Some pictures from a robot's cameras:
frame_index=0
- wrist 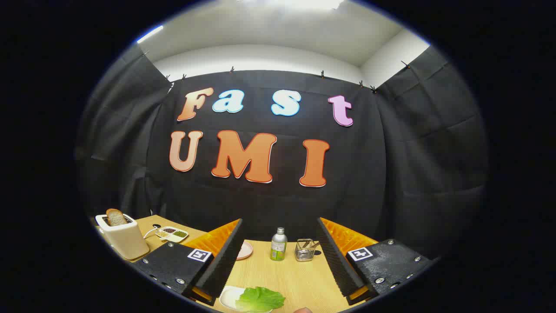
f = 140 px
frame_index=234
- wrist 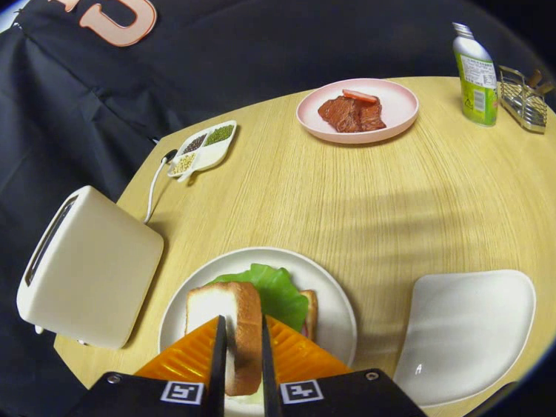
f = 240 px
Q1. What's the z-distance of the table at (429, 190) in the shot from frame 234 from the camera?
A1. Approximately 23.1 centimeters

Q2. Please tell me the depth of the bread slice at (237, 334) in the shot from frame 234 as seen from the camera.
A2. Approximately 11.9 centimeters

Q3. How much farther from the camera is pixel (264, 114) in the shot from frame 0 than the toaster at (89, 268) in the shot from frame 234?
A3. 60.1 centimeters

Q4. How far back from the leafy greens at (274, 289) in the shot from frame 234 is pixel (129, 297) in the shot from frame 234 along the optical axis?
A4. Approximately 5.5 centimeters

